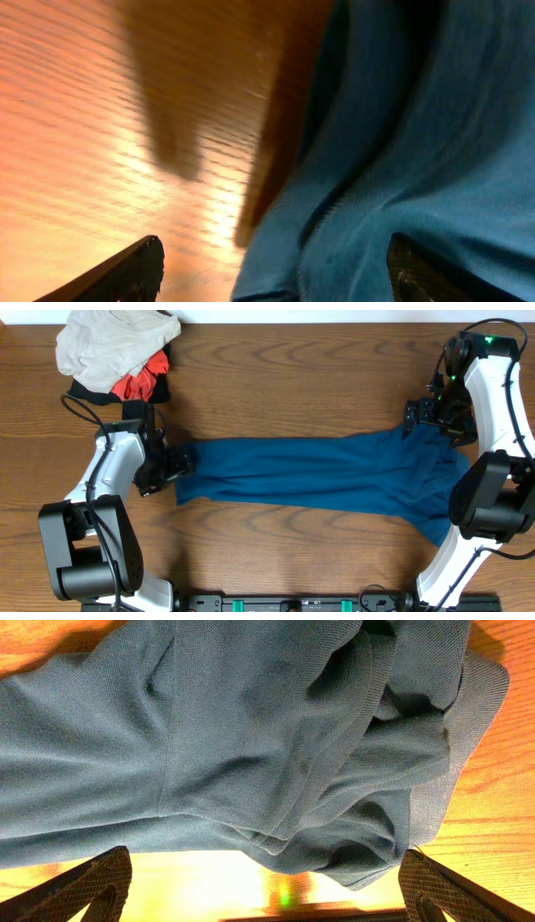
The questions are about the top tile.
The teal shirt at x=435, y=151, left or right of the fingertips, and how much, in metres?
0.074 m right
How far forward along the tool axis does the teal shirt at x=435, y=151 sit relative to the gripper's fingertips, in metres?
approx. 0.037 m
